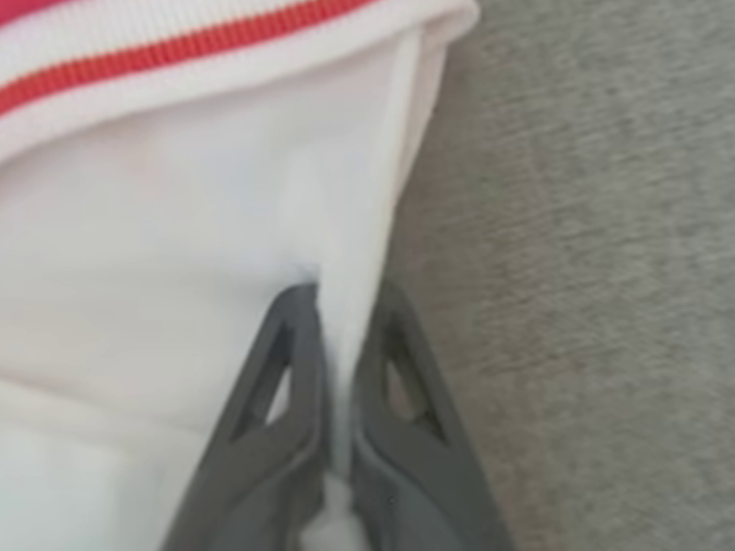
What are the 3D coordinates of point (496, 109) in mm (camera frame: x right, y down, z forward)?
(17, -22, 112)

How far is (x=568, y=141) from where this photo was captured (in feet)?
0.363

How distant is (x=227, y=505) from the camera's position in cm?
7.3

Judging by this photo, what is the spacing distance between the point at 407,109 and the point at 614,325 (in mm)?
37

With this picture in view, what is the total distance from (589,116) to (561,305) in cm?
2.5

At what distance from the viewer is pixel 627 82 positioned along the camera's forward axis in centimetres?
11.1

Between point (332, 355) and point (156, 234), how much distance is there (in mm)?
30

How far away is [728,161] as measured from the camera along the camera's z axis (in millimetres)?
109

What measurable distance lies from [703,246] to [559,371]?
0.024m

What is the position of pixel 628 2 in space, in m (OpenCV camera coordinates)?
(0.034, -0.036, 0.113)

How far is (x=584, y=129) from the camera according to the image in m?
0.111

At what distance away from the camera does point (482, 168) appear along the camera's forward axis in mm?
111

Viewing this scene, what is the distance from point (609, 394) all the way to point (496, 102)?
0.040 m

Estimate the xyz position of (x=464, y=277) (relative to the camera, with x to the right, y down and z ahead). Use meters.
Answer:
(0.012, 0.000, 0.110)

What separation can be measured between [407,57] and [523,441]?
0.049 m

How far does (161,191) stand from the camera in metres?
0.109

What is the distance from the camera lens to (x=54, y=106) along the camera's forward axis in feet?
0.345

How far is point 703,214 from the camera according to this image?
109 millimetres
